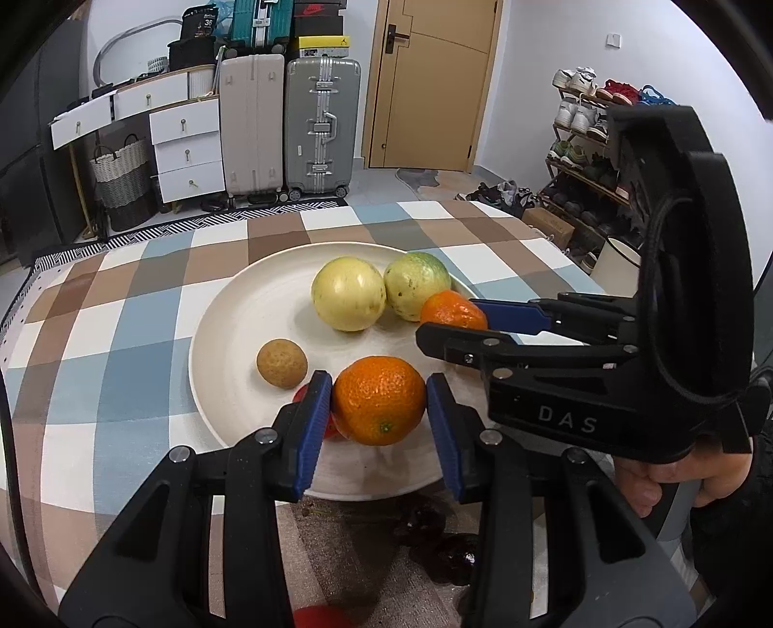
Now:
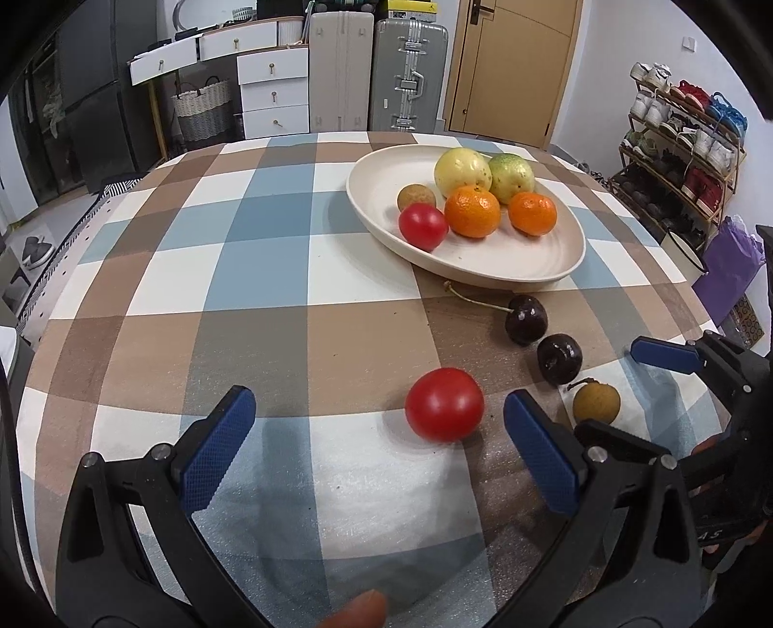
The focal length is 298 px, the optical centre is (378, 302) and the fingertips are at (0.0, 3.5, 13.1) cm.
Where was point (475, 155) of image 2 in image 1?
[363, 265]
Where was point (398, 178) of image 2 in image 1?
[269, 304]
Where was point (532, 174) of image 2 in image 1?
[443, 272]
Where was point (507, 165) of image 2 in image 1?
[407, 273]
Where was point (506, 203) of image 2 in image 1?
[413, 319]
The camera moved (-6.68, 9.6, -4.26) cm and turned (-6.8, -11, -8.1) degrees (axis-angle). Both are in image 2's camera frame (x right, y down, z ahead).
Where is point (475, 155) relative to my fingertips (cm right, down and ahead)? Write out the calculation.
In image 1: (363, 265)
Lens distortion: too large to triangulate
Depth by eye ≈ 24.6 cm
Right of the camera ≈ 9.2 cm
Down from the camera ≈ -14.0 cm
Offset = (right, down, depth) - fingertips = (9.2, -14.0, 24.6) - (0.0, 3.5, 13.1) = (9.2, -17.5, 11.5) cm
Is that point where the fingertips would close? no
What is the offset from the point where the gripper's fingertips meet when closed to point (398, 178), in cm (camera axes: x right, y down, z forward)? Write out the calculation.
In image 1: (269, 304)
Lens distortion: too large to triangulate
Depth by eye ≈ 29.7 cm
Right of the camera ≈ 2.2 cm
Down from the camera ≈ -13.2 cm
Offset = (right, down, depth) - fingertips = (2.2, -13.2, 29.7) - (0.0, 3.5, 13.1) = (2.2, -16.7, 16.6) cm
Is that point where the fingertips would close? no
